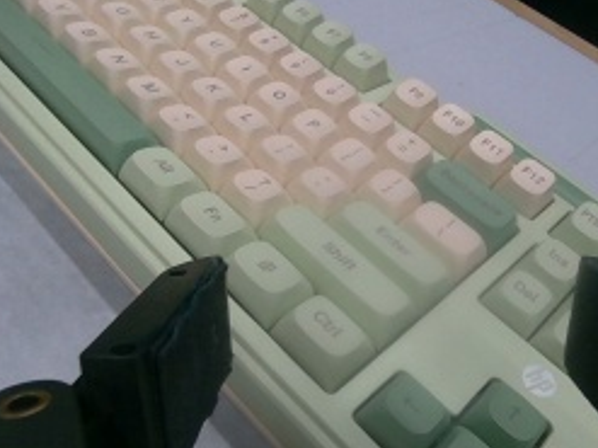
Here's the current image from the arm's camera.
Question: Reply with right or left: which side of the keyboard at 223,131 is the Ctrl key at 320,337 on in the image?
Answer: right

Question: Does the Ctrl key measure less than 3.5 cm in width? Return a boolean.
Answer: True

Question: In this photo, would you say the keyboard at 223,131 is down or up from the Ctrl key?
Answer: up

